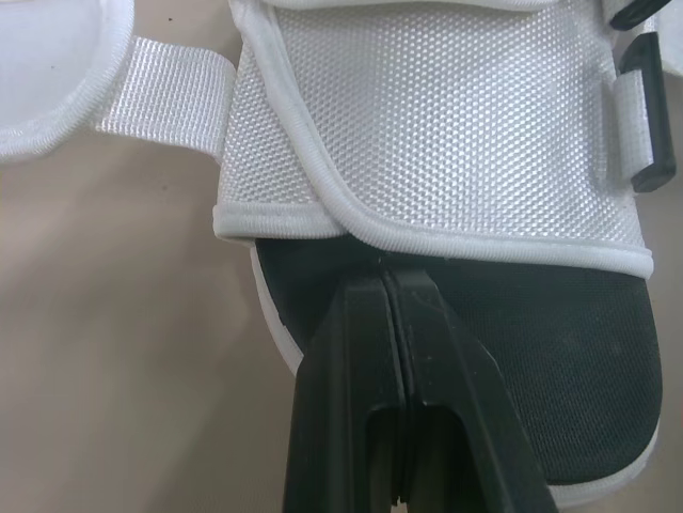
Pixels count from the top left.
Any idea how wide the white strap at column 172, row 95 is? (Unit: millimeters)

~26 mm

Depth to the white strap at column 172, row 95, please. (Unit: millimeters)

~101 mm

